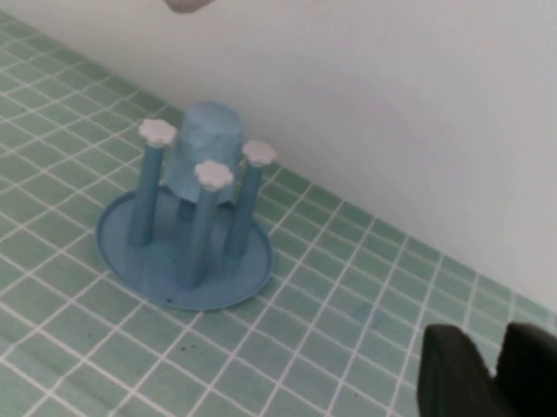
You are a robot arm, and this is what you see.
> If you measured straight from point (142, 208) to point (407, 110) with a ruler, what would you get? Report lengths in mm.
I get 324 mm.
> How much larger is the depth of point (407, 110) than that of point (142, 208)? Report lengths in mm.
Roughly 85 mm.
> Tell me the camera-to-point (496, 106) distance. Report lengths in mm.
That's 570 mm.
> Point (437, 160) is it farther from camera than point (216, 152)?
yes
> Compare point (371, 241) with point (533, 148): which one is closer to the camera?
Point (533, 148) is closer to the camera.
